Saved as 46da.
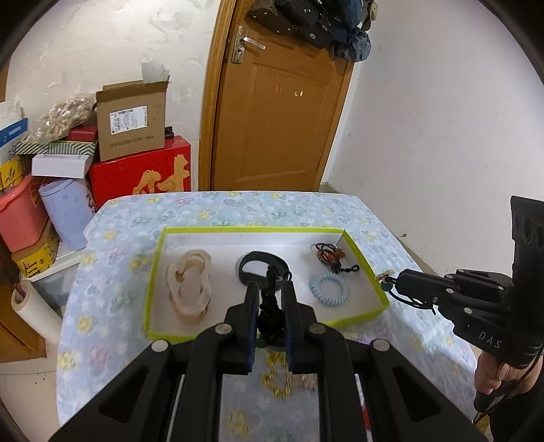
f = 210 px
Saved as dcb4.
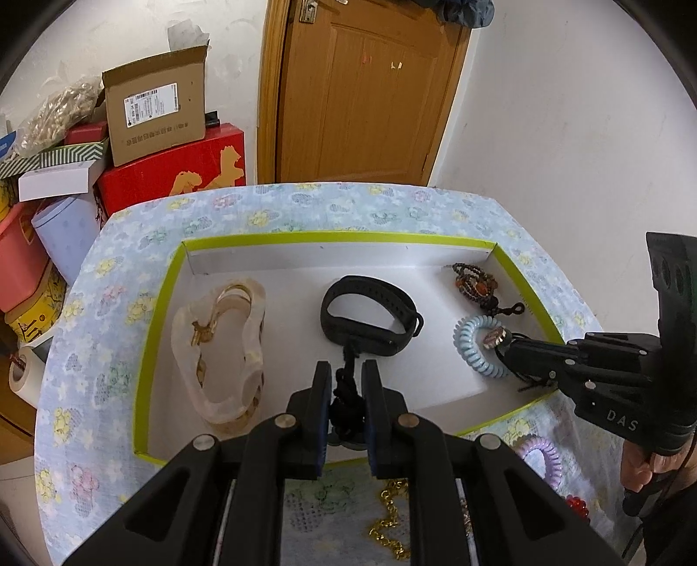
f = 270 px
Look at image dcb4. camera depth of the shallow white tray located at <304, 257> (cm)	20.2
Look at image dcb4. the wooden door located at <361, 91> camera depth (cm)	73.3
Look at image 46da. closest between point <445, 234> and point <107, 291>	point <107, 291>
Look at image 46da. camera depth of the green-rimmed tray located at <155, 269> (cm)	21.0
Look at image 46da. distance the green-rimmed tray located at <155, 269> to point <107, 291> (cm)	8.1
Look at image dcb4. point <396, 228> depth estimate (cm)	27.2
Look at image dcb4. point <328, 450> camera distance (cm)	12.4
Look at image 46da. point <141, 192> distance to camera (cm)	66.2
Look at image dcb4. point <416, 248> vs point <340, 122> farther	point <340, 122>
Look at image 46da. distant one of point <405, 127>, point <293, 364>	point <405, 127>
